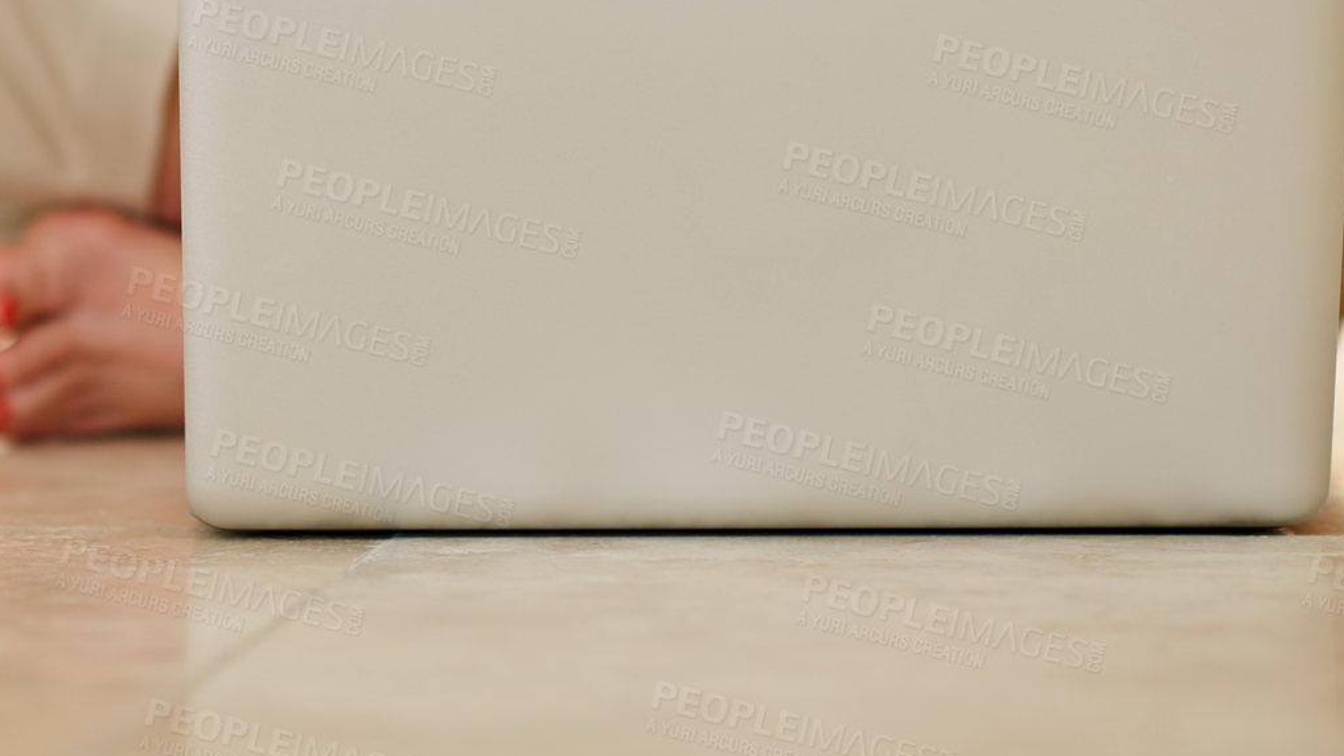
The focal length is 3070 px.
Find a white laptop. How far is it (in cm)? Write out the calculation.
Position in the image: (763, 159)
Endpoints: (189, 168), (1335, 150)
Size in the image = √((1335 - 189)² + (168 - 150)²) = 1146 px
True size ≈ 32.0 cm
Depth = focal length · true size / size in the image = 3070 · 32.0 / 1146 = 85.7 cm
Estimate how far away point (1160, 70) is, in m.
0.85
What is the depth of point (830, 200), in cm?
85.7
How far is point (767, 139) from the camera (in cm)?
85.6
